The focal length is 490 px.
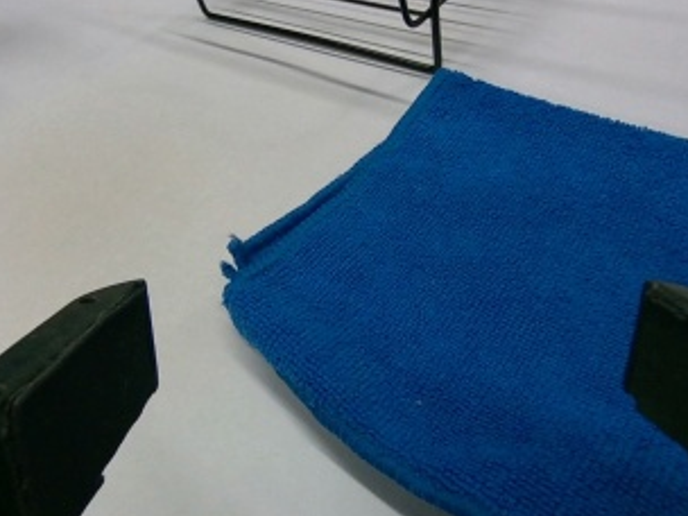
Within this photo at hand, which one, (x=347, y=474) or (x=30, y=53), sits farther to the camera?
(x=30, y=53)

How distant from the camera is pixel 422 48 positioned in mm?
276

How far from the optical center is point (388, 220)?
18.7 cm

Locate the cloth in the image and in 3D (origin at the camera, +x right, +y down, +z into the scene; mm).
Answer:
[564,331], at (68, 23, 152)

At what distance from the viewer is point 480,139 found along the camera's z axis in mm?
203

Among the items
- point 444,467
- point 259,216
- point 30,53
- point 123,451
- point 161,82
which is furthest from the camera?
point 30,53

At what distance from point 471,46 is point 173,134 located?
0.560 ft

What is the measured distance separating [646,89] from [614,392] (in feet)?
0.504

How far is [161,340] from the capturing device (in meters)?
0.186

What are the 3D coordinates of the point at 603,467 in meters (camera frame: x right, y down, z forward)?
(0.067, 0.054, 0.126)

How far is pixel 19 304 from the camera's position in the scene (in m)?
0.213

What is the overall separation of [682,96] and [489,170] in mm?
98

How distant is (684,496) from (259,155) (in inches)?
8.23

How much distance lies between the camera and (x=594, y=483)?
124mm

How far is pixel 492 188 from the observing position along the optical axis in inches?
7.35

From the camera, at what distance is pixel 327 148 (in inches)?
9.35

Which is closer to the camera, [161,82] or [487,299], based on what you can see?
[487,299]

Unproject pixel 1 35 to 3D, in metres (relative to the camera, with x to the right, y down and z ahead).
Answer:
(-0.293, -0.190, 0.417)
